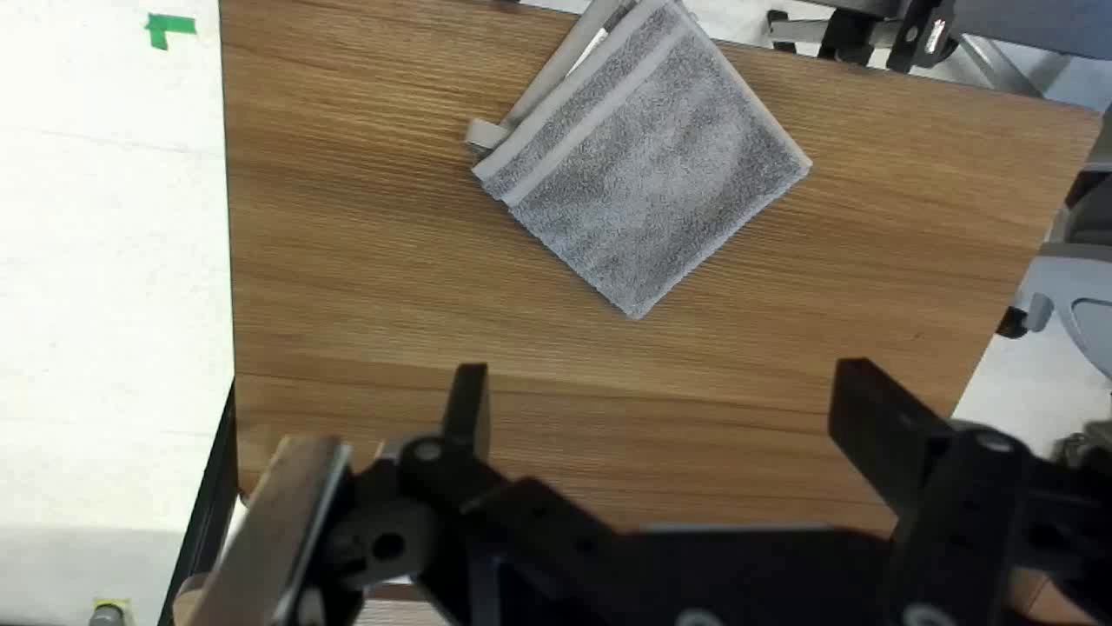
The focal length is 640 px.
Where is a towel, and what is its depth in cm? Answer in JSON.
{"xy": [651, 166], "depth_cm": 43.5}
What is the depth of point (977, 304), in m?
0.511
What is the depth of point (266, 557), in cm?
8.7
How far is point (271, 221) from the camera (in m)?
0.447
